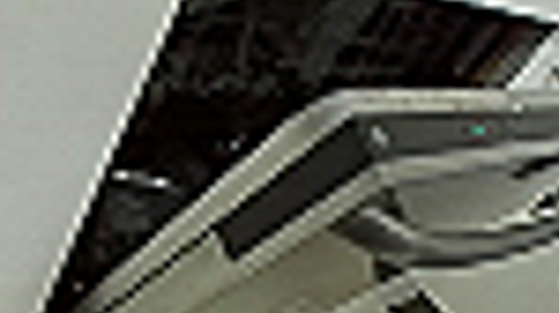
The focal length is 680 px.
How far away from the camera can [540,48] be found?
0.966 m

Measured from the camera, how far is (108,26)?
17.95 inches

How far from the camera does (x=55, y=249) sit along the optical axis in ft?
1.960

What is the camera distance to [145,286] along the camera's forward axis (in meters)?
0.622

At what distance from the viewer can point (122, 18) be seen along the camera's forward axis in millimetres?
458

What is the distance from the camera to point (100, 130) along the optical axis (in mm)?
520

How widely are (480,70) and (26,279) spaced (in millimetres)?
699

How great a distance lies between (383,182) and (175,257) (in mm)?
221

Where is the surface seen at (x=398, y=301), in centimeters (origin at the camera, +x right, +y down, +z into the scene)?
(28.7, 35.2, 161.1)

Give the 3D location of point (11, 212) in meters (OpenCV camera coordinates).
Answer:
(-0.213, 0.045, 0.531)

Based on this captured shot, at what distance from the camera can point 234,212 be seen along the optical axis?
0.506m

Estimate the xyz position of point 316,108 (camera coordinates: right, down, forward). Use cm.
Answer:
(2.5, -3.2, 45.9)

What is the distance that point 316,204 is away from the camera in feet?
1.483

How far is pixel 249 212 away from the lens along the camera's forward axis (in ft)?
1.612
